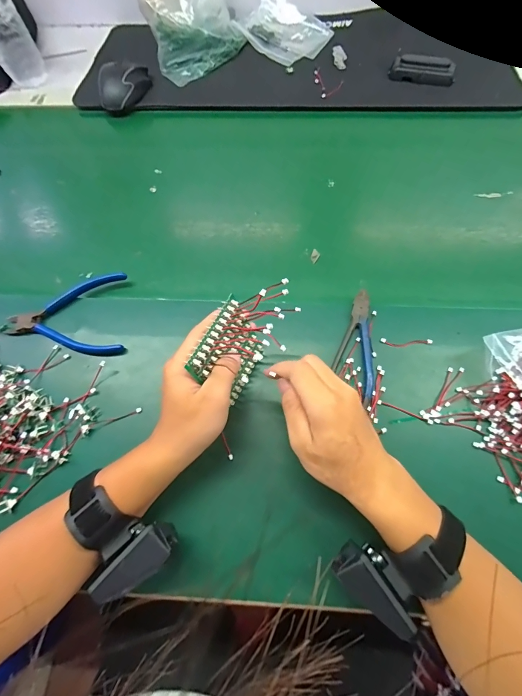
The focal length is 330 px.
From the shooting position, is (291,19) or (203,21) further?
(291,19)

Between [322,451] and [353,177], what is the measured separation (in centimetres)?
54.0

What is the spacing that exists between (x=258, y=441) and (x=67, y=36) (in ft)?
3.200

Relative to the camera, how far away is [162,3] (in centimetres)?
55.8

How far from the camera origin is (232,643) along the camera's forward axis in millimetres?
512

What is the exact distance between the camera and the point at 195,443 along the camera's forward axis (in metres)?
0.290

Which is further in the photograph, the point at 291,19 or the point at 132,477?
the point at 291,19

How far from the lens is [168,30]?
57.9cm

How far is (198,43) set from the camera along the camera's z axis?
605 mm

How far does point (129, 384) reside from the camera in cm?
38.3

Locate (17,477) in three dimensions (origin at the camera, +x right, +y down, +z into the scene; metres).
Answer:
(-0.242, 0.129, 0.346)

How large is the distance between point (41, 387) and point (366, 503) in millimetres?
354

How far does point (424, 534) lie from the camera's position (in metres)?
0.244

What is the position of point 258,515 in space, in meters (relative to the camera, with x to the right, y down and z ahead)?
(-0.002, 0.165, 0.336)

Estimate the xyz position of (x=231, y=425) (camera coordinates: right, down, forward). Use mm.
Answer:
(-31, 82, 361)

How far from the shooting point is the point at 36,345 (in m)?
0.454

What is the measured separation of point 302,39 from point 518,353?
724mm

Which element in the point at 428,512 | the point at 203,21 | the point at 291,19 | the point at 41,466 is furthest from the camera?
the point at 291,19

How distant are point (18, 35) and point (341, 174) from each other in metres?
0.603

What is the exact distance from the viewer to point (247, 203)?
0.579m

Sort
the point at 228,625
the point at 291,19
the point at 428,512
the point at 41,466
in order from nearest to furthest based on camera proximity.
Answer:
the point at 428,512 → the point at 41,466 → the point at 228,625 → the point at 291,19

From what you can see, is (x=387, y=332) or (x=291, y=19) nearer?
(x=387, y=332)

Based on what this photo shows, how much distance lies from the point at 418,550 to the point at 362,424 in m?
0.094
